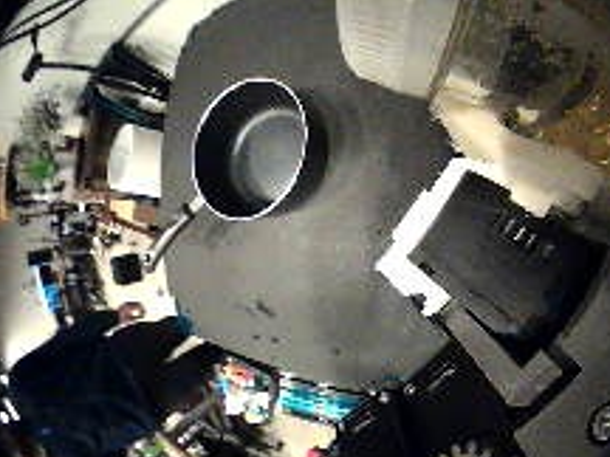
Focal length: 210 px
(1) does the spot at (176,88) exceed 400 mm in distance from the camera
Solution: Yes.
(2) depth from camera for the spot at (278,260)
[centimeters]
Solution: Somewhere near 36.8 cm.
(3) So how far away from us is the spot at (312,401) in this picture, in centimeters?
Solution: It's roughly 50.9 cm from the lens.
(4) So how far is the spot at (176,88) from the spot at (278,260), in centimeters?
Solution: Close to 52.8 cm.
